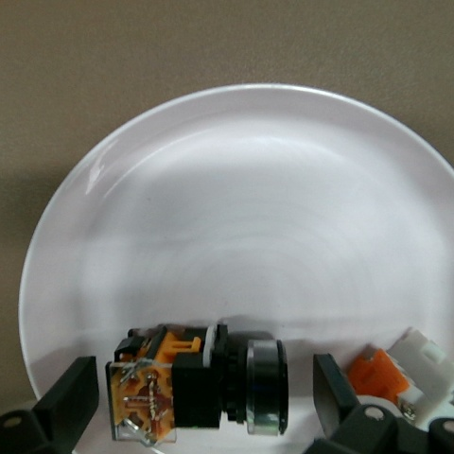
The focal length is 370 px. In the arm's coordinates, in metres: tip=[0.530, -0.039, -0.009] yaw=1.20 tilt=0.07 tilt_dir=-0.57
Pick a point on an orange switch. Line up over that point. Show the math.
Orange switch: at (199, 382)
Going straight down, the gripper lands at: (204, 361)
Error right in the image ~ 0.000 m
Error up in the image ~ 0.009 m (measured parallel to the ground, though from here the point appears below the landing spot)
Image right, in the arm's axes = (cos(yaw), sin(yaw)) = (cos(1.20), sin(1.20)) = (0.362, 0.932)
Image up, in the arm's axes = (-sin(yaw), cos(yaw)) = (-0.932, 0.362)
Move = error right * image right + error up * image up = 0.000 * (0.362, 0.932) + 0.009 * (-0.932, 0.362) = (-0.008, 0.003) m
New position = tip + move = (0.530, -0.039) + (-0.008, 0.003) = (0.522, -0.036) m
Distance to move = sqrt((-0.008)**2 + 0.003**2) = 0.009 m
Lined up already (within 0.02 m)? 0.009 < 0.02, so yes
